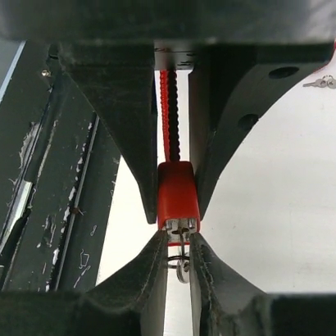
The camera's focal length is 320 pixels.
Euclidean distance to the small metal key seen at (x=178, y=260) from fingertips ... 1.1 cm.
